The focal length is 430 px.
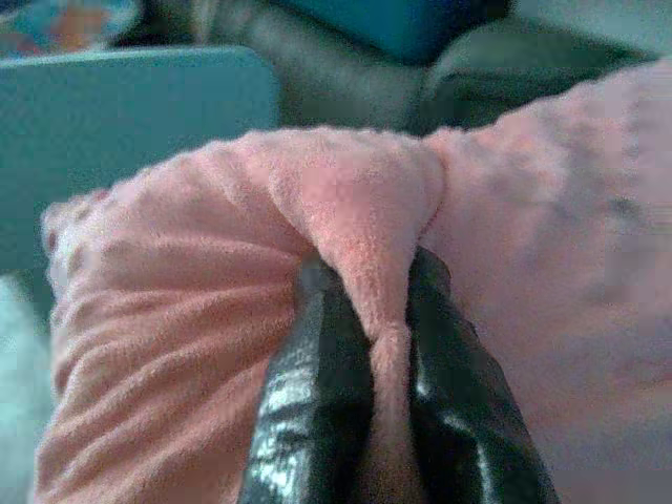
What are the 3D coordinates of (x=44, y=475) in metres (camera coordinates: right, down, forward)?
(-0.060, 0.045, 0.087)

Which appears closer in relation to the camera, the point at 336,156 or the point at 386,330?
the point at 386,330

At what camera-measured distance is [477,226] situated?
0.385ft

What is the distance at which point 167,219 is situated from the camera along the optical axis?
0.122 metres

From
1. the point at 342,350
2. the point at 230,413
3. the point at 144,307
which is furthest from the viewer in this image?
the point at 144,307

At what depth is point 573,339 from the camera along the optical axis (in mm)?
96

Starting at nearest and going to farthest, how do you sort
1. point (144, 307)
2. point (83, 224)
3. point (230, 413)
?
point (230, 413) → point (144, 307) → point (83, 224)

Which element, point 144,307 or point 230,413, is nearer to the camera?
point 230,413

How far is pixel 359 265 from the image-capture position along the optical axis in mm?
73

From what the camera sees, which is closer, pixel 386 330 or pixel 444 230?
pixel 386 330

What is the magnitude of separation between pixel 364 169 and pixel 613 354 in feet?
0.222

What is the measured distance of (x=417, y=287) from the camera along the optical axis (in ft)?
0.240

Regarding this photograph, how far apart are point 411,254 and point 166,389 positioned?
0.059 metres

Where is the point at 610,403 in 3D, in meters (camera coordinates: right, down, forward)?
(0.054, 0.030, 0.086)

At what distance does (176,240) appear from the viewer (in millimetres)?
116

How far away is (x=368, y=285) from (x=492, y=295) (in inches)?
1.87

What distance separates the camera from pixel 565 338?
96mm

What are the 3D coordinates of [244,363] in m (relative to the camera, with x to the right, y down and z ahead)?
(-0.022, 0.025, 0.097)

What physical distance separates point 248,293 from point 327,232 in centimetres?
3.2

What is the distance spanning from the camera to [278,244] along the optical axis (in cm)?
10.8

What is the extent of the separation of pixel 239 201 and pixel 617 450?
0.329ft

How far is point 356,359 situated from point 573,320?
64mm

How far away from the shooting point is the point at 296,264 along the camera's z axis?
104 mm
